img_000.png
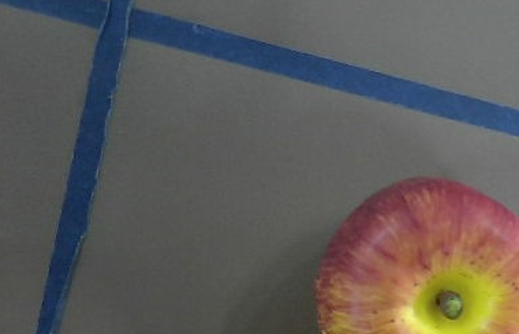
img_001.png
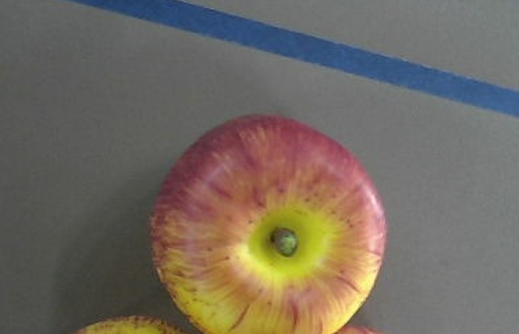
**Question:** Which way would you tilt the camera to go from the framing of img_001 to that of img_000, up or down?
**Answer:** up

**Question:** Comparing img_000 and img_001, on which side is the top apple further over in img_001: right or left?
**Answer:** left

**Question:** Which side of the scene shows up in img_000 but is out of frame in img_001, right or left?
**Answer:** left

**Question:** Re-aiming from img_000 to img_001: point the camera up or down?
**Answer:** down

